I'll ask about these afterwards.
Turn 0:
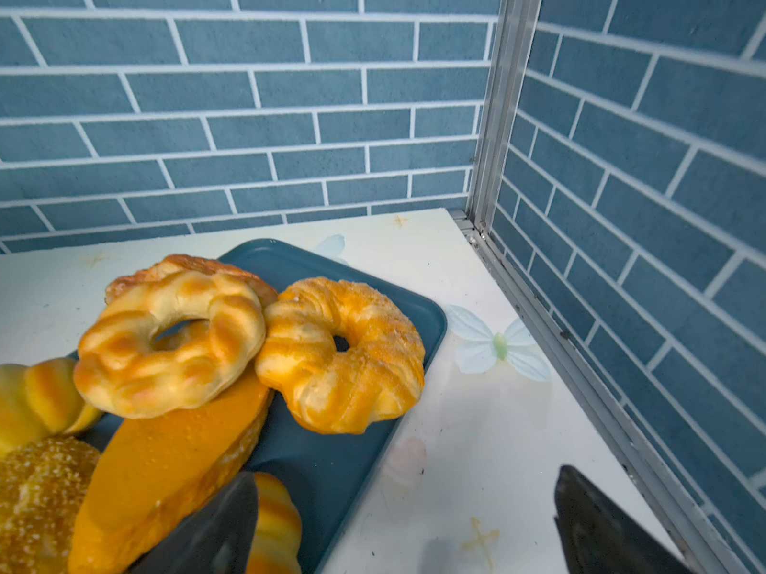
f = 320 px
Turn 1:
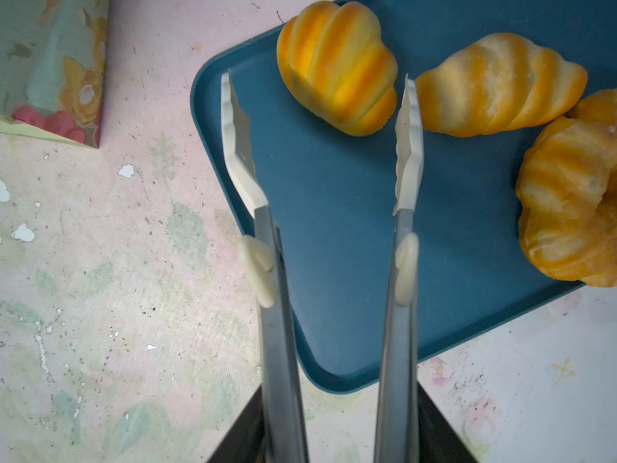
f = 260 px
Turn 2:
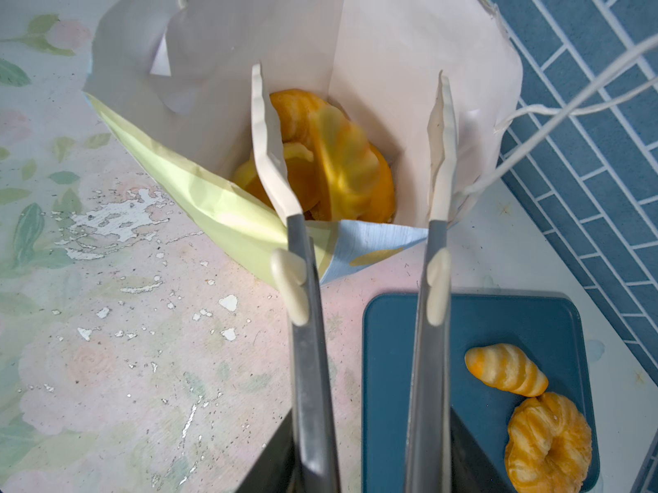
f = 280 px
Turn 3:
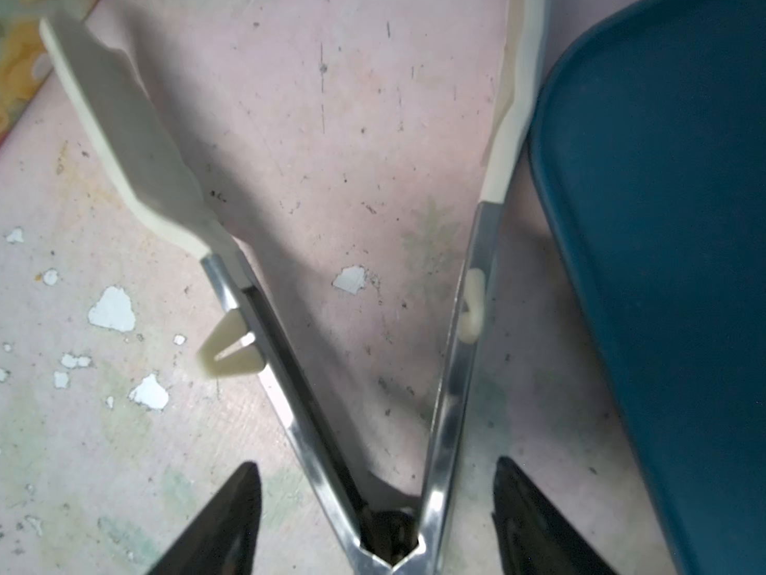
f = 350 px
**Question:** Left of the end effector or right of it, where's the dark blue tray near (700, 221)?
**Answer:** right

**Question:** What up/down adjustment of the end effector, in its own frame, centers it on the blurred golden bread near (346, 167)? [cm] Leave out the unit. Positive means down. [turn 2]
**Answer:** -4.6

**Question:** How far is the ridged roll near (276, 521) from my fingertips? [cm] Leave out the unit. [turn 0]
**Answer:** 11.8

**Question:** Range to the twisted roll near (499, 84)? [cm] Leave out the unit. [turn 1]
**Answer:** 17.6

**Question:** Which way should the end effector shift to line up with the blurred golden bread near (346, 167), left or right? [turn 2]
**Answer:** left

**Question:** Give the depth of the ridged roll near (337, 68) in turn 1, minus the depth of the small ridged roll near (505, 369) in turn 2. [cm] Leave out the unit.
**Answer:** -22.2

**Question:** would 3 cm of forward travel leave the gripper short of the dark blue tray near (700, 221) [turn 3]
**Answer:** Yes

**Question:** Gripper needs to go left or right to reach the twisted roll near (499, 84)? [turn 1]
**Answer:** right

